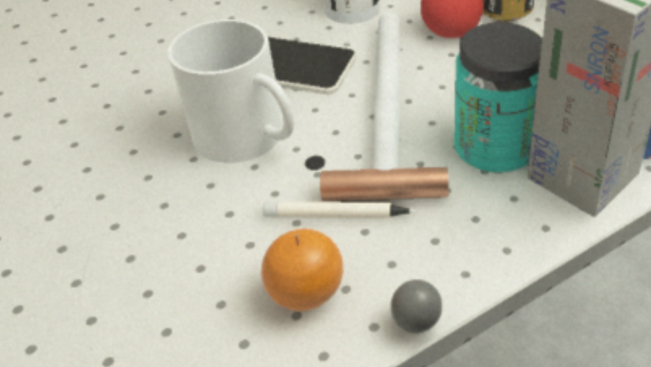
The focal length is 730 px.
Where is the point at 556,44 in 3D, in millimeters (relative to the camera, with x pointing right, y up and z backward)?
(176, 106, -535)

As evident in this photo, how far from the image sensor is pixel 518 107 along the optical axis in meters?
0.60

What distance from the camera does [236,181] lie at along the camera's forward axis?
2.258 feet

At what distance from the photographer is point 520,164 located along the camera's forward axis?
2.123ft

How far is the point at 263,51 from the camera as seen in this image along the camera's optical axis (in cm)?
65.3

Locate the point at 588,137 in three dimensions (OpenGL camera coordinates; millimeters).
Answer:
(209, 36, -560)

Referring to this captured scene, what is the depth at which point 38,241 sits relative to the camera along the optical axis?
2.172ft

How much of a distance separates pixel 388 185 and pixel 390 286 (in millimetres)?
93

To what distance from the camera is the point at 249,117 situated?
675 millimetres

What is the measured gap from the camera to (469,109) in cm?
61.7

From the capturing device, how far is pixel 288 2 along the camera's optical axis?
0.91m

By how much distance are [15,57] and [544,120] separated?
59.4 centimetres

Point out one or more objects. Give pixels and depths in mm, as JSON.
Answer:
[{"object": "hammer", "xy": [385, 140], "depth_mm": 668}, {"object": "mug", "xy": [234, 96], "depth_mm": 654}]
